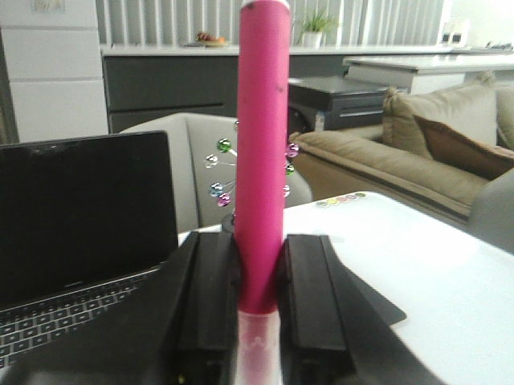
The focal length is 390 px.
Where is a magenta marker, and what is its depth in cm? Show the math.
Pixel: (265, 18)
Edge pixels: (237, 156), (283, 157)
Size in pixels = sqrt((283 - 237)^2 + (157 - 156)^2) = 46 px
True size: about 1.2 cm
Depth = focal length * true size / size in pixels = 390 * 1.2 / 46 = 10.2 cm
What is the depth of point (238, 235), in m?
0.11
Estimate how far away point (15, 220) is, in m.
0.51
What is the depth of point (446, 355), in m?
0.47
